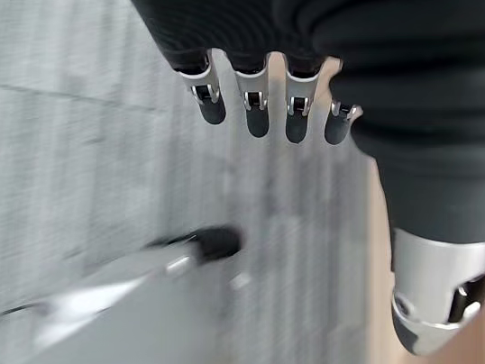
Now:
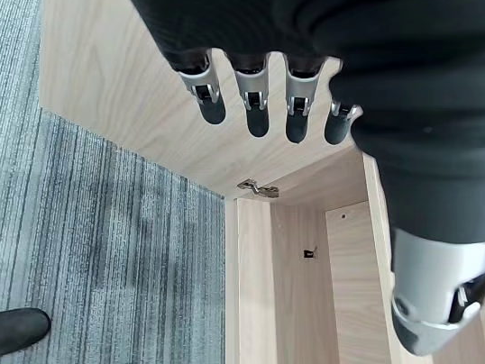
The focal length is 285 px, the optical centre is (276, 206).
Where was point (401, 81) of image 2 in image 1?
on the gripper
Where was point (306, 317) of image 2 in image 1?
hidden
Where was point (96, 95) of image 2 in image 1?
hidden
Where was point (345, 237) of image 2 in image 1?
out of view
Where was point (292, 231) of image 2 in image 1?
hidden
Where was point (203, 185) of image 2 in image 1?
hidden
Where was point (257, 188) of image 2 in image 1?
hidden
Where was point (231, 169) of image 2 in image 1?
hidden
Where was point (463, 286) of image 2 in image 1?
on the gripper
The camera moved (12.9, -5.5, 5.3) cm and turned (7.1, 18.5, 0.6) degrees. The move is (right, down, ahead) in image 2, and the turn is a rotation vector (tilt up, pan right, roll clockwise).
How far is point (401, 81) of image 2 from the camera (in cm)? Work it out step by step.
Same point in image 1: it moves with the camera, so can't triangulate
Depth by eye ≈ 5.2 cm
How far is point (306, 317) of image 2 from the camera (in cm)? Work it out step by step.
Same point in image 1: hidden, so can't triangulate
Depth by eye ≈ 76.7 cm
